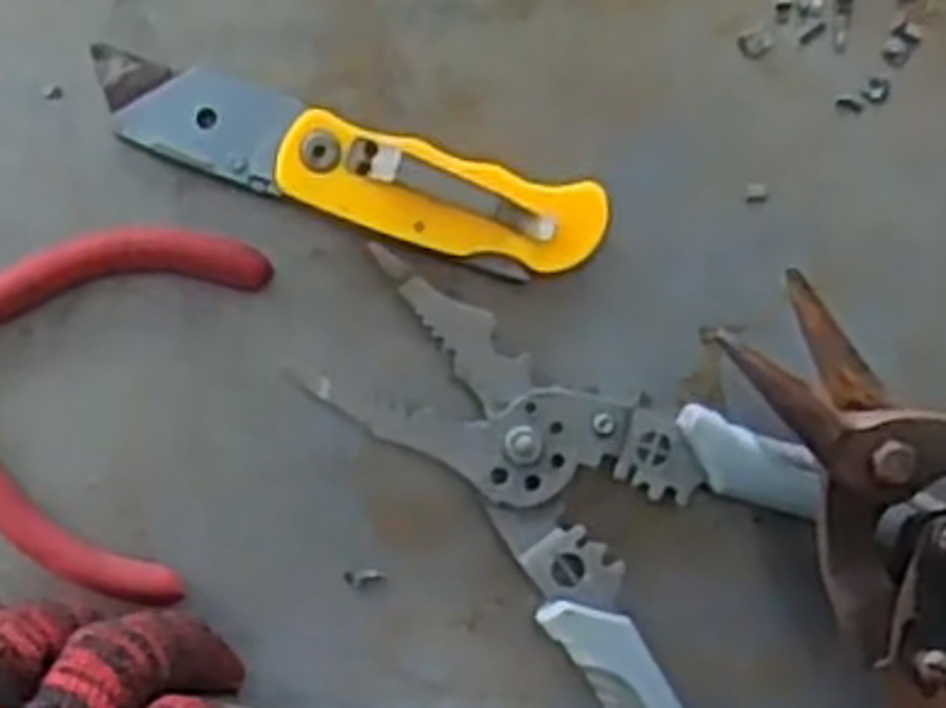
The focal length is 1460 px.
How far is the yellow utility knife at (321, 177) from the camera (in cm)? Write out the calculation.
Edge pixels: (103, 97), (602, 244)
True span across the line of sight ≈ 14.4 cm
Span in the image = √((602 - 103)² + (244 - 97)²) = 520 px
Depth = focal length × true span / span in the image = 1460 × 14.4 / 520 = 40.4 cm
